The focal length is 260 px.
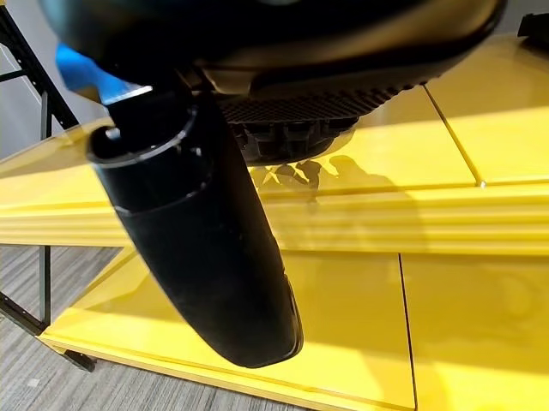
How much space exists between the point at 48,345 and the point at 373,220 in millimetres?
938

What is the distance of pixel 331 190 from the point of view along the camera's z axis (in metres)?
0.178

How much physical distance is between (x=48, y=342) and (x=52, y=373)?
235mm

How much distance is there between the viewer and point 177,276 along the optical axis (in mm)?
66

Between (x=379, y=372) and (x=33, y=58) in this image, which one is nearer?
(x=379, y=372)

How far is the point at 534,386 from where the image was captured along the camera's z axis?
1.165ft

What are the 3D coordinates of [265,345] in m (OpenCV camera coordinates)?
(-0.003, 0.040, 0.078)

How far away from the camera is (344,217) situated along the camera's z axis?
17.5 centimetres

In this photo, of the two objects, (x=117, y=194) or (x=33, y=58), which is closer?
(x=117, y=194)

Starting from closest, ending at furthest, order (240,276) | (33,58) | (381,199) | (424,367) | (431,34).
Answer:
(431,34)
(240,276)
(381,199)
(424,367)
(33,58)

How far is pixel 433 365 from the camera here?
1.356 feet

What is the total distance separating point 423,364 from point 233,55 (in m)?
0.524

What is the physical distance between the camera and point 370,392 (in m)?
0.406

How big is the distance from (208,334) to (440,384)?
474mm

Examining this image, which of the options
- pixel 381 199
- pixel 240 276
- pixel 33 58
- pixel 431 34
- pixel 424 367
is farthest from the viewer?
pixel 33 58

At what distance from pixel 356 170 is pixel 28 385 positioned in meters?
1.203

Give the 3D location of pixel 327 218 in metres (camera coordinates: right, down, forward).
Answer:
(0.037, 0.004, 0.177)

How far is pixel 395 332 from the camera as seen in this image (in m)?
0.469

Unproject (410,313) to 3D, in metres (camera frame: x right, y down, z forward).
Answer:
(0.256, 0.190, 0.485)

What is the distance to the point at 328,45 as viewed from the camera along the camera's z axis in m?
0.049

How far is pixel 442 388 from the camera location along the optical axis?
0.387 meters

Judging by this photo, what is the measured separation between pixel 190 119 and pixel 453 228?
6.78 inches
